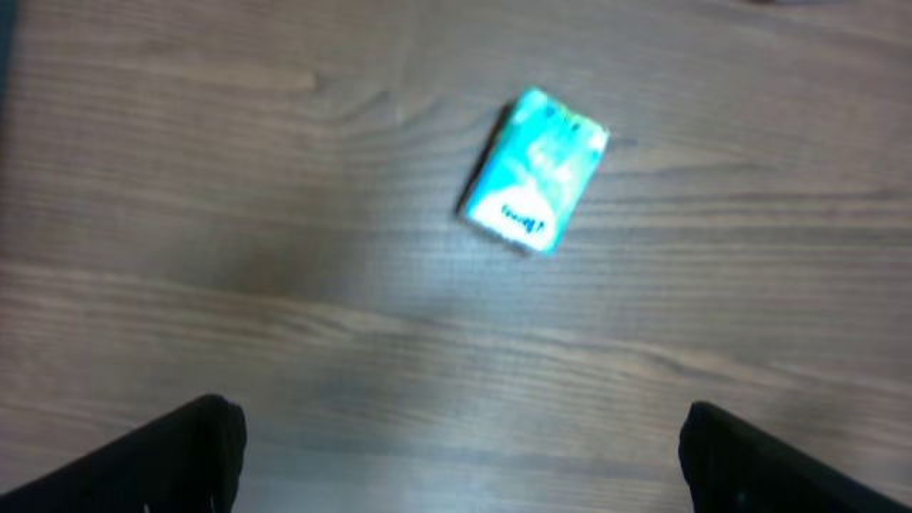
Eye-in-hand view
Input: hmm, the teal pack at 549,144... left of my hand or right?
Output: right
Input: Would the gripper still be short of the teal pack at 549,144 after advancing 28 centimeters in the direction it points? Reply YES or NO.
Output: NO
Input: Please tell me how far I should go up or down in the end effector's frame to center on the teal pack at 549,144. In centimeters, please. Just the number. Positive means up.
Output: +2.0
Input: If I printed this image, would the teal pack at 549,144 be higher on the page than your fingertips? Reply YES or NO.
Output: YES
